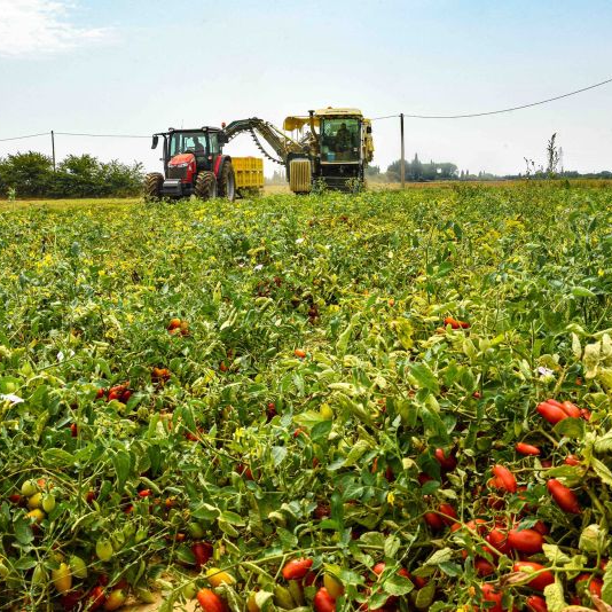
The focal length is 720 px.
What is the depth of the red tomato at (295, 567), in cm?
206.1
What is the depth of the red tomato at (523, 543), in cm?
184.0
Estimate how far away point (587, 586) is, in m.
1.671
